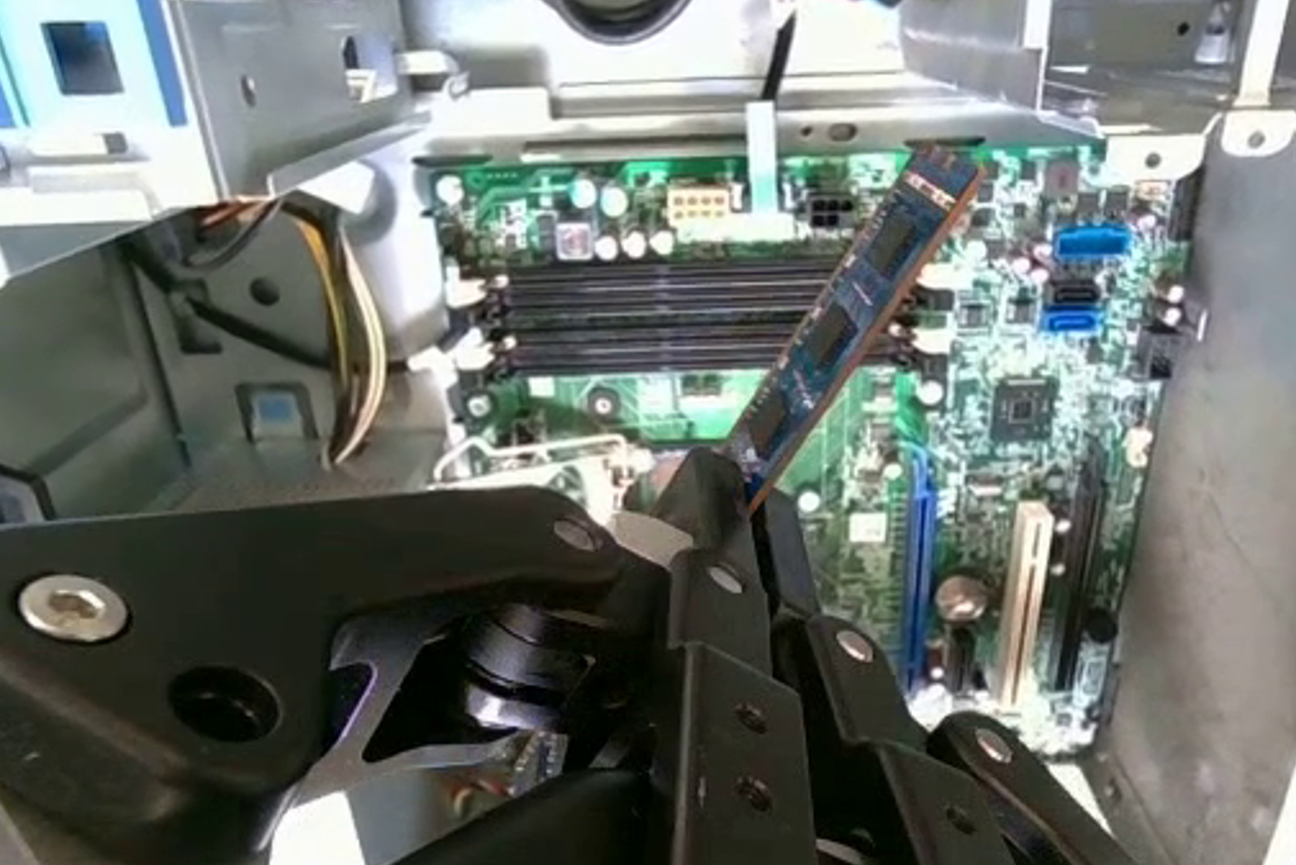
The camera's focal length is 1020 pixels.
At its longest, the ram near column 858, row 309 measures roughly 54 millimeters.
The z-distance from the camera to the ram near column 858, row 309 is 138 millimeters.
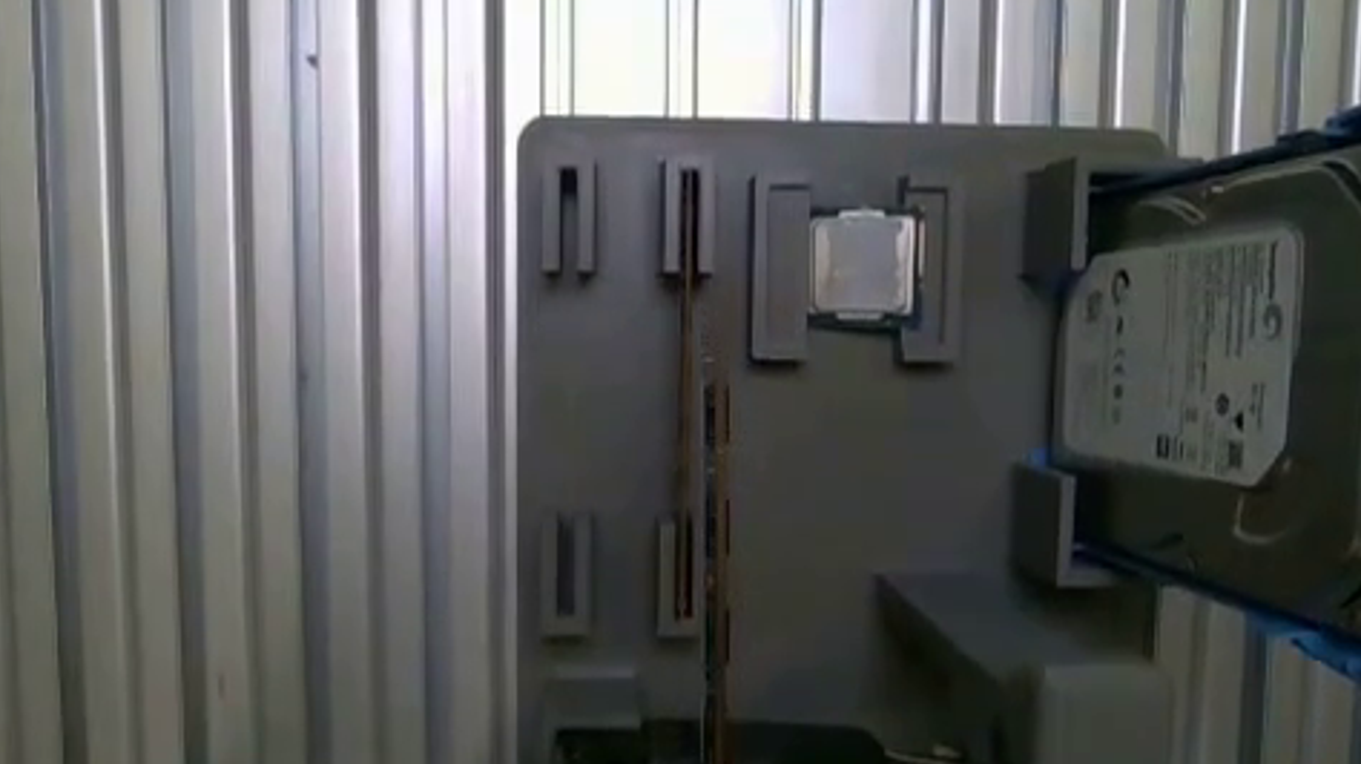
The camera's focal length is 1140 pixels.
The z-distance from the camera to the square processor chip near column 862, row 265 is 349 millimeters.
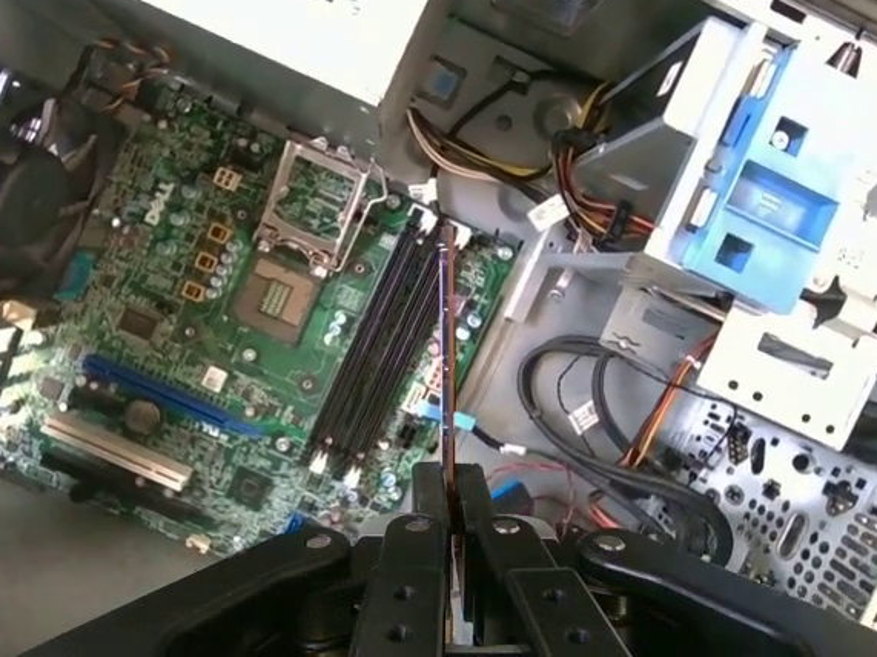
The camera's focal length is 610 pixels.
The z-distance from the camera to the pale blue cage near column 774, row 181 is 209 millimeters.
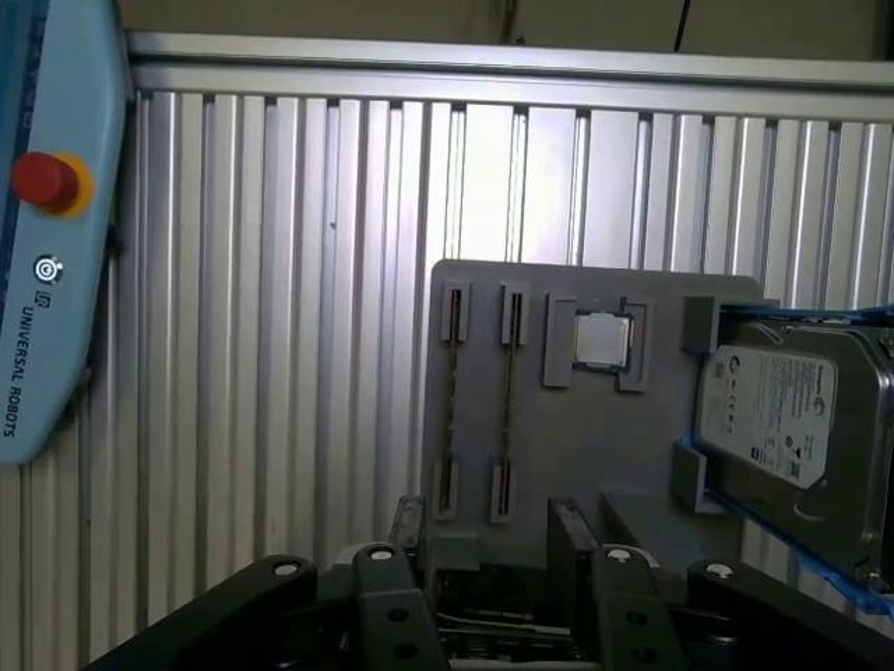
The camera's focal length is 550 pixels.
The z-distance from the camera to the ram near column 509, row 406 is 347 millimeters.
